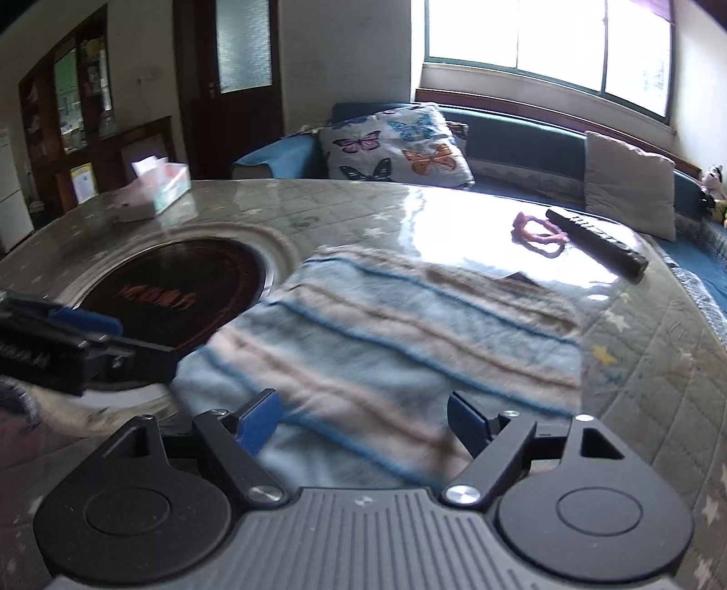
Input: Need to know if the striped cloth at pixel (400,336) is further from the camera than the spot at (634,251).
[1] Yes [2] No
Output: [2]
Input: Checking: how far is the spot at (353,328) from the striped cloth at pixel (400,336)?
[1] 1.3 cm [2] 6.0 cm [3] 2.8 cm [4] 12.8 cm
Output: [3]
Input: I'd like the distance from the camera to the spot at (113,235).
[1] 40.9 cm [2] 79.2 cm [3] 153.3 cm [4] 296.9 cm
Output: [1]
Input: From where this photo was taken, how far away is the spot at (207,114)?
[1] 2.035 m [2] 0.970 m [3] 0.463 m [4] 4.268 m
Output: [1]
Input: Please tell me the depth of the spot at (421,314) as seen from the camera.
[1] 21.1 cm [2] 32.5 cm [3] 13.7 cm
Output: [1]
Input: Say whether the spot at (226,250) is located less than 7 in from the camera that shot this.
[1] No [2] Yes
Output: [1]
